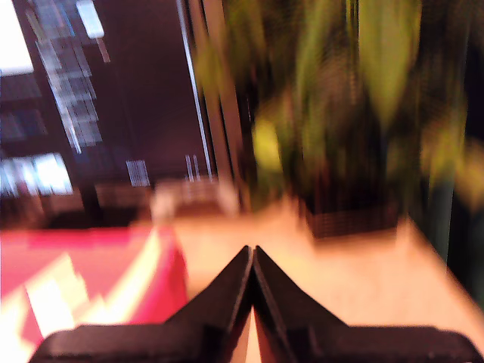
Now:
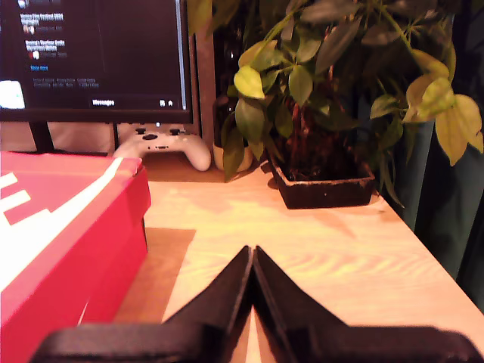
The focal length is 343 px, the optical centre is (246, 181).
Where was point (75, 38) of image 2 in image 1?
[105, 118]
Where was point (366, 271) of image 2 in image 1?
[393, 315]
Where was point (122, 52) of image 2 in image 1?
[148, 126]
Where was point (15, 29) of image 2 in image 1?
[53, 117]
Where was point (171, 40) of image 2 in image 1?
[189, 110]
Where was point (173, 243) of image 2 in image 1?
hidden
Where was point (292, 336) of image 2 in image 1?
on the gripper
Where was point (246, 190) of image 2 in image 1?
[274, 227]
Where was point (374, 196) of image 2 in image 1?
[401, 224]
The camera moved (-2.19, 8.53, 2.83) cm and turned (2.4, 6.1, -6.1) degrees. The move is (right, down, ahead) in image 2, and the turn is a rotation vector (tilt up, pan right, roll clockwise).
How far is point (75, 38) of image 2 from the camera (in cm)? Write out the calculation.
Same point in image 1: (105, 118)
Lens distortion: small
Without the rotation = (105, 118) rotated by (-2.4, -6.1, 6.1) degrees = (69, 113)
Shift in y = 113 - 38 = 75 px
Pixels from centre = 113 - 181 = -68 px
Depth = (focal length × move down - pixels from centre × move ahead) / shift = (343 × 8.53 - (-68) × 2.83) / 75 = (2925.79 - (-192.44)) / 75 = 3118.23 / 75 = 41.6 cm
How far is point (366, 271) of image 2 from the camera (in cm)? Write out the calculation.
Same point in image 1: (393, 315)
Lens distortion: small
Without the rotation = (393, 315) rotated by (-2.4, -6.1, 6.1) degrees = (338, 339)
Shift in y = 339 - 271 = 68 px
Pixels from centre = 339 - 181 = 158 px
Depth = (focal length × move down - pixels from centre × move ahead) / shift = (343 × 8.53 - 158 × 2.83) / 68 = (2925.79 - 447.14) / 68 = 2478.65 / 68 = 36.5 cm
